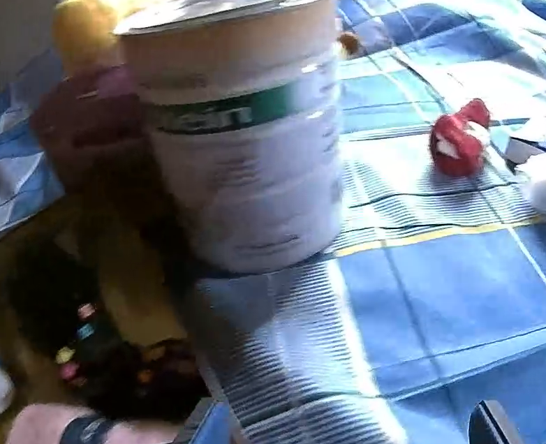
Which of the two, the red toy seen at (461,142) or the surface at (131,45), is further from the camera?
The red toy seen at (461,142)
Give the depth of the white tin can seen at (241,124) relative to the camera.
215 millimetres
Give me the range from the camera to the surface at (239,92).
205 millimetres
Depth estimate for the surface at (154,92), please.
216 millimetres
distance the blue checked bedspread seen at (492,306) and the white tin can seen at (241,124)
177 millimetres
